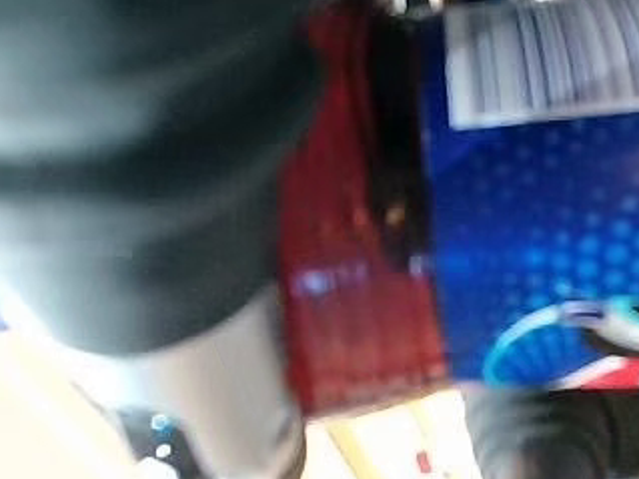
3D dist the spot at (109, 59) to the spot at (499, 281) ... 2 inches
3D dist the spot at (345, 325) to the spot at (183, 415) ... 1 inch
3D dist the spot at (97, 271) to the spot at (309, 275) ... 1 inch
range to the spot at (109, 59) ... 2 inches
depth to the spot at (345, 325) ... 3 inches
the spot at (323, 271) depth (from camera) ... 3 inches
